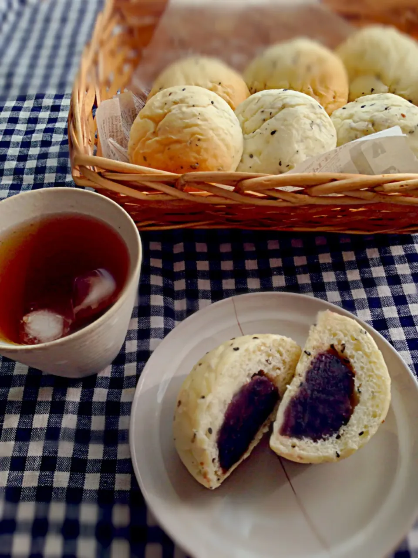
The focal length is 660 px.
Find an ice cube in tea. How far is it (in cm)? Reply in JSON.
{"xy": [93, 293], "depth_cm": 34.1}
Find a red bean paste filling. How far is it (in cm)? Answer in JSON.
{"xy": [245, 418], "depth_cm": 33.1}
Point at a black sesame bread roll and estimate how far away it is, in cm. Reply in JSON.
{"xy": [231, 403], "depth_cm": 32.7}
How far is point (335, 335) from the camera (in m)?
0.348
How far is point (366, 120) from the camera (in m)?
0.422
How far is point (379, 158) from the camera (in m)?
0.383
